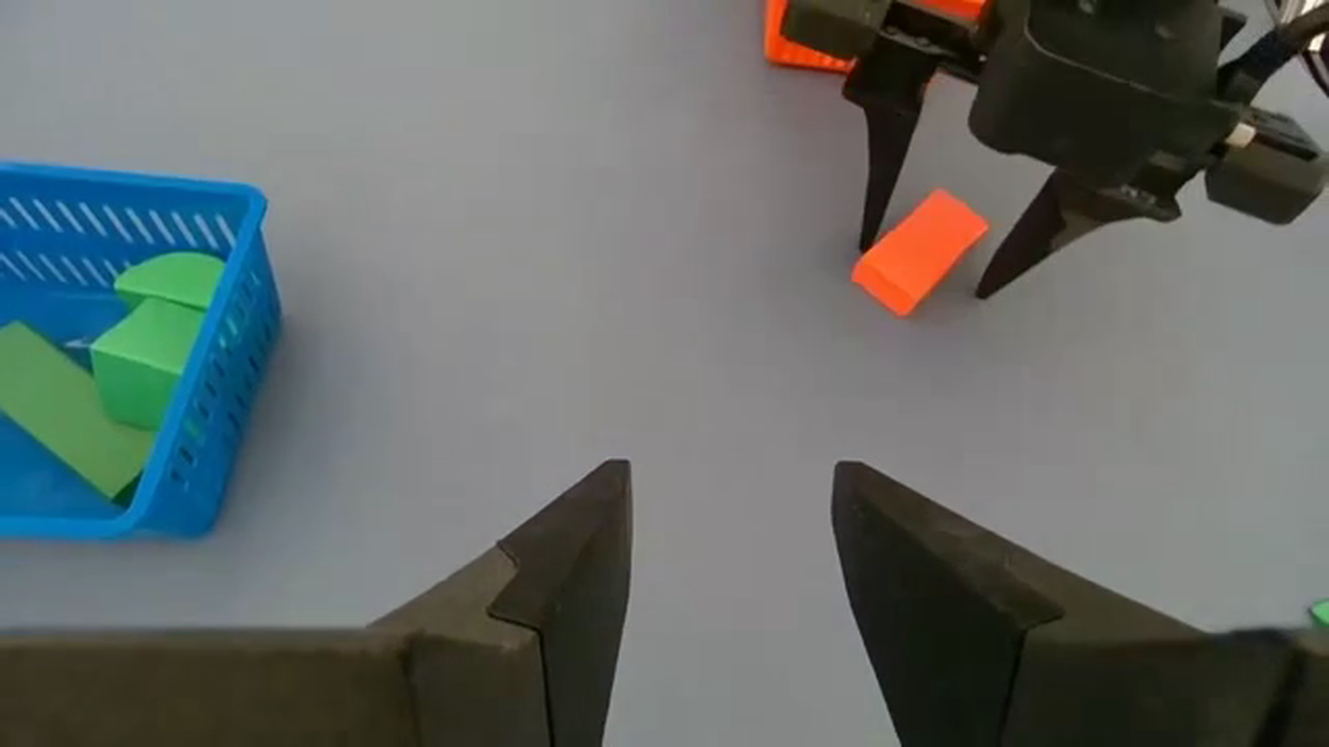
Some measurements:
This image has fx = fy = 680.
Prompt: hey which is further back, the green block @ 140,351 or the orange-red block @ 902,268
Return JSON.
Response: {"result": "orange-red block"}

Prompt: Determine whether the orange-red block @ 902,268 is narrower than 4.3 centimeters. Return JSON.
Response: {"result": true}

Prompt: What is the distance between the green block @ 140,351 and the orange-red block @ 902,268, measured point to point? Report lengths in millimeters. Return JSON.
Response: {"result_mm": 270}

